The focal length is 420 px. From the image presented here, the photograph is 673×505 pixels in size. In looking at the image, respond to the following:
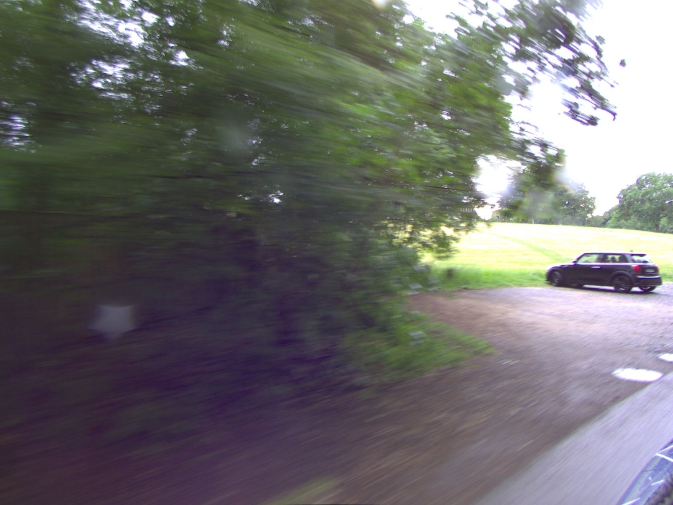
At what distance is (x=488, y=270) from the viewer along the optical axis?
18297 mm

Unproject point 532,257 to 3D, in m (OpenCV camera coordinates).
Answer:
(13.21, 0.33, 28.26)

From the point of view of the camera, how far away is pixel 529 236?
46589 millimetres

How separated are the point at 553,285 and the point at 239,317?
12.9m

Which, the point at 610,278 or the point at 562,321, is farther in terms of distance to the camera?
the point at 610,278

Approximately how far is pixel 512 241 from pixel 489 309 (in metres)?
32.2

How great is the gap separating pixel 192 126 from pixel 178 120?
0.17m

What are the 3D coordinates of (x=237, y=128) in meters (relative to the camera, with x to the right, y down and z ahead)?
(-0.71, -0.85, 2.97)

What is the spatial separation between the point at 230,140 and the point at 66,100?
115 cm

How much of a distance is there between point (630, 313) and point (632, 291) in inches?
202

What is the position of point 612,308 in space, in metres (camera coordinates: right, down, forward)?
(7.19, 1.39, 10.94)

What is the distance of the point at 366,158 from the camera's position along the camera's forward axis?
625cm

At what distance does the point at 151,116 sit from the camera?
2.93 m

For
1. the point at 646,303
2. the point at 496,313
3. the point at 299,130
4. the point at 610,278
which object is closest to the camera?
the point at 299,130

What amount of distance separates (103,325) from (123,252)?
1405mm

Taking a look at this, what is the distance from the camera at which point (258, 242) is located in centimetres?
741

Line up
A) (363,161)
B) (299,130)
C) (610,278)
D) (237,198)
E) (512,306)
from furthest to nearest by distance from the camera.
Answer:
(610,278), (512,306), (237,198), (363,161), (299,130)

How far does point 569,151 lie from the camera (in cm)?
572

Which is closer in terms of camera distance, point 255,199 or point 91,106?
point 91,106

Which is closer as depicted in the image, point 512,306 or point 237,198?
point 237,198

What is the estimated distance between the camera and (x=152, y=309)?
780 centimetres

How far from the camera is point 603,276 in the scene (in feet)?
49.6

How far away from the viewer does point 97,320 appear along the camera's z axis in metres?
7.21
